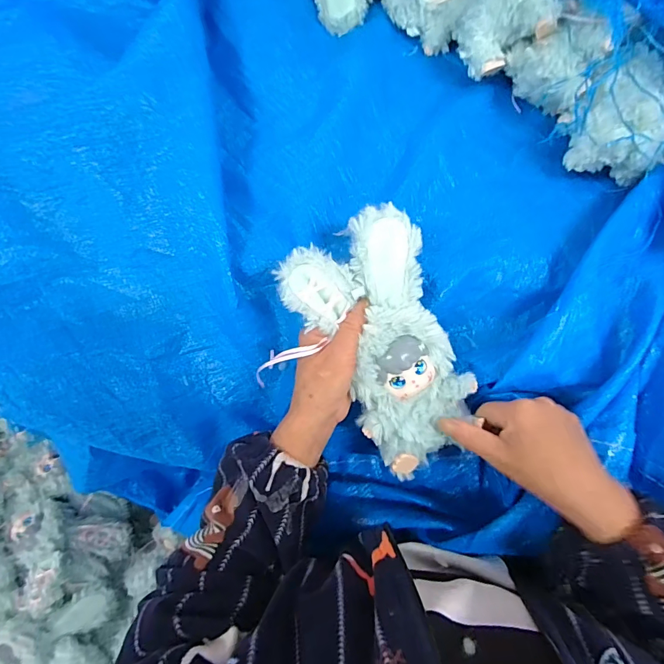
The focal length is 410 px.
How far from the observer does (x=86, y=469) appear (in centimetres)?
47.5

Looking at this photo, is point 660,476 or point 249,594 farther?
point 660,476

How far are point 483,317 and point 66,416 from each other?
1.316 feet

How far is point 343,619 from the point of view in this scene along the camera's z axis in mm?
240

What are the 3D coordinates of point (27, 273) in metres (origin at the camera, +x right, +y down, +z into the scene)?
(-0.262, -0.050, 0.353)

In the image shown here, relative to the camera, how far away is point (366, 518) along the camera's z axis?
394 mm

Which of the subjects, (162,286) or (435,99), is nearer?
(162,286)

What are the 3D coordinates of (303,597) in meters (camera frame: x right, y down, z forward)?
(-0.018, 0.173, 0.268)

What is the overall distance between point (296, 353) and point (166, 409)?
0.152 meters

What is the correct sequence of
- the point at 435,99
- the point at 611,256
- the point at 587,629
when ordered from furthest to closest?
the point at 435,99 > the point at 611,256 > the point at 587,629

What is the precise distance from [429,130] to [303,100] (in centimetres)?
14.8

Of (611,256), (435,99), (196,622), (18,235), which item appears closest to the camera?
(196,622)

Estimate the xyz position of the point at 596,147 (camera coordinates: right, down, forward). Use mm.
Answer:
(257, -179, 399)

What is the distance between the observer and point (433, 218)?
43.0cm

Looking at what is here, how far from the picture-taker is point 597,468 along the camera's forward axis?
311mm

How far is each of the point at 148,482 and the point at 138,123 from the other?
1.584ft

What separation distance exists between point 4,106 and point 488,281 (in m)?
0.464

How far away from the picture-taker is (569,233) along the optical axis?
0.426 meters

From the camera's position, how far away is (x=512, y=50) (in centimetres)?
43.9

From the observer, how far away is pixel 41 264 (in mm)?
360

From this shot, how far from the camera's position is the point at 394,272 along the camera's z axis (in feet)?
1.151

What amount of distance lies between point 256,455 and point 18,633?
1.716 feet

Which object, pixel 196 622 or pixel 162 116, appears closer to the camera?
pixel 196 622
